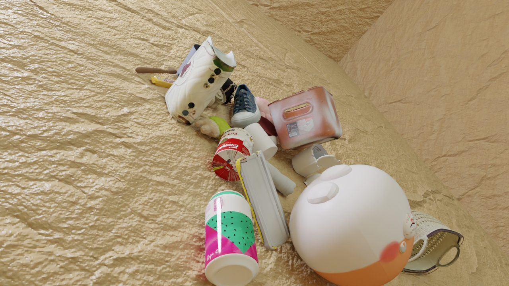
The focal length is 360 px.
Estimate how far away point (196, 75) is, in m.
0.876
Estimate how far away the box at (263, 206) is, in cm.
81.0
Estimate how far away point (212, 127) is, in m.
0.939
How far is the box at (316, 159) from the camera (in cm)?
111.2
